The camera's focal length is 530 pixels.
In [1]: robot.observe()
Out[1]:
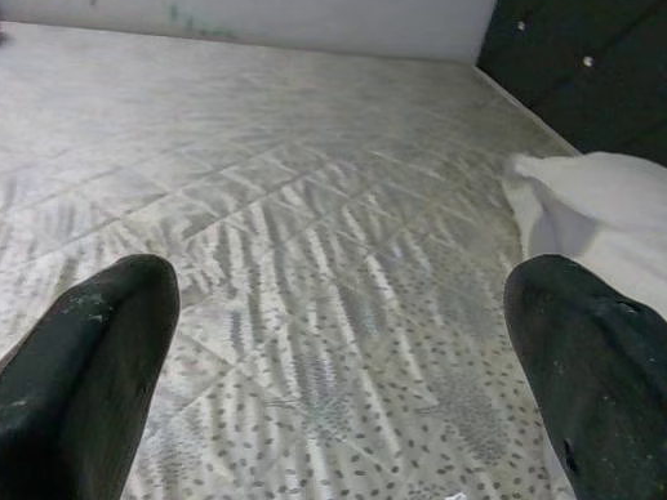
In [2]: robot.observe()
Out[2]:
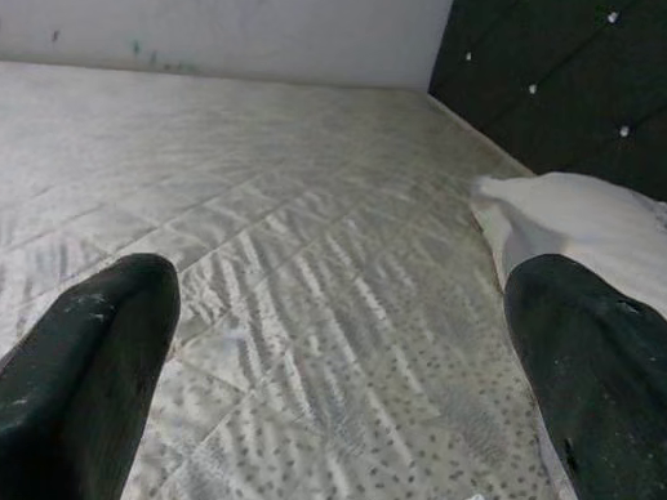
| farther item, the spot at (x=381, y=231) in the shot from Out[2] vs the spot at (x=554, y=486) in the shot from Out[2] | The spot at (x=381, y=231) in the shot from Out[2] |
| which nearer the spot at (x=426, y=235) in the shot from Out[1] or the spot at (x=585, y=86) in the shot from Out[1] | The spot at (x=426, y=235) in the shot from Out[1] |
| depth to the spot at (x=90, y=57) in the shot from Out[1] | 105.7 centimeters |
